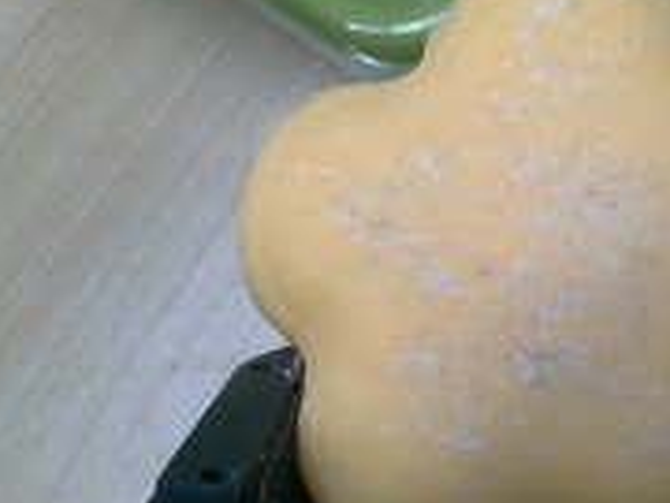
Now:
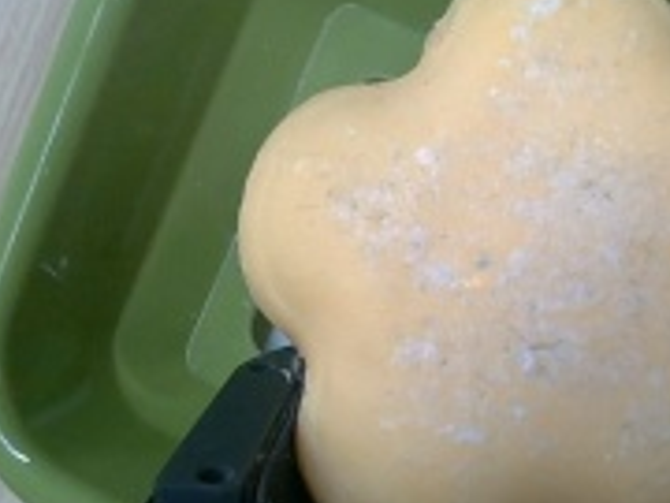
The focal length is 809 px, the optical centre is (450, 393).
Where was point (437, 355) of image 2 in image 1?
moved
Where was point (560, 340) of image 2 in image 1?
moved
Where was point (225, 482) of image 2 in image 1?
on the gripper
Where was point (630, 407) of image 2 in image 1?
moved
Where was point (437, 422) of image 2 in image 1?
moved
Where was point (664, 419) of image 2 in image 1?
moved
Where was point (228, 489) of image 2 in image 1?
on the gripper
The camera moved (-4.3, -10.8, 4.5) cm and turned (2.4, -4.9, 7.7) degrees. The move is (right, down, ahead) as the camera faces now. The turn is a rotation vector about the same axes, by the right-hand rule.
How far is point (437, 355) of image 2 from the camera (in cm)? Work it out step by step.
In image 1: it moved, so can't triangulate
Depth: about 6.6 cm
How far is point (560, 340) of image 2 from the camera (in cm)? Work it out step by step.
In image 1: it moved, so can't triangulate
Depth: about 6.6 cm
